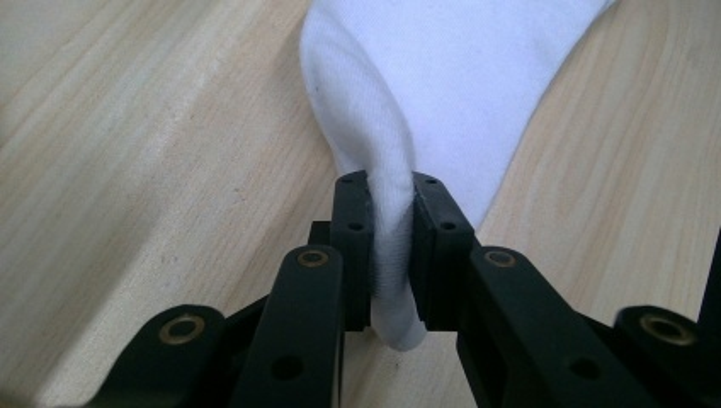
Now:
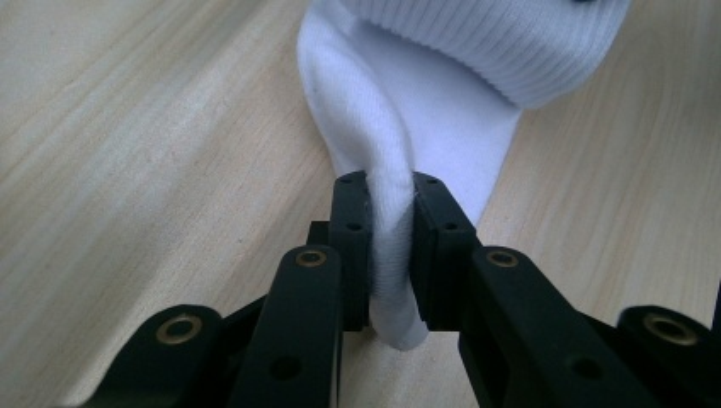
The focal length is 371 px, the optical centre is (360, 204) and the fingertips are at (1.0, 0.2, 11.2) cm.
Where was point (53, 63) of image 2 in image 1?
[49, 24]
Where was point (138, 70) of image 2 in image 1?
[132, 28]
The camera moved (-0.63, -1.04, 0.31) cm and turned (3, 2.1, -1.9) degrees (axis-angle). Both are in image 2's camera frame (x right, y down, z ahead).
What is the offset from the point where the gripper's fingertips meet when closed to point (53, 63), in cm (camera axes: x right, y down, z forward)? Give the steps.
Same point in image 1: (49, 24)
Lens distortion: small
With the camera's turn undone = (49, 24) rotated by (-3, -2.1, 1.9) degrees = (39, 32)
Shift in y = 32 - 63 = -31 px
Pixels from centre = 32 - 204 = -172 px
Depth = (focal length * move down - pixels from centre * move ahead) / shift = (371 * (-1.04) - (-172) * 0.31) / (-31) = (-385.84 - (-53.32)) / (-31) = -332.52 / (-31) = 10.7 cm
Right of the camera = (x - centre x) * depth / focal length = (53 - 360) * 10.7 / 371 = -8.9 cm
Down from the camera = (y - centre y) * depth / focal length = (63 - 204) * 10.7 / 371 = -4.1 cm
Offset = (right, down, depth) - fingertips = (-8.9, -4.1, 10.7) - (1.0, 0.2, 11.2) = (-9.9, -4.3, -0.5) cm
Between the fingers? no
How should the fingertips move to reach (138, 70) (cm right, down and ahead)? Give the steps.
Same point in image 1: (132, 28)
Lens distortion: small
With the camera's turn undone = (132, 28) rotated by (-3, -2.1, 1.9) degrees = (124, 40)
Shift in y = 40 - 70 = -30 px
Pixels from centre = 40 - 204 = -164 px
Depth = (focal length * move down - pixels from centre * move ahead) / shift = (371 * (-1.04) - (-164) * 0.31) / (-30) = (-385.84 - (-50.84)) / (-30) = -335 / (-30) = 11.2 cm
Right of the camera = (x - centre x) * depth / focal length = (138 - 360) * 11.2 / 371 = -6.7 cm
Down from the camera = (y - centre y) * depth / focal length = (70 - 204) * 11.2 / 371 = -4.0 cm
Offset = (right, down, depth) - fingertips = (-6.7, -4.0, 11.2) - (1.0, 0.2, 11.2) = (-7.7, -4.2, 0.0) cm
Between the fingers? no
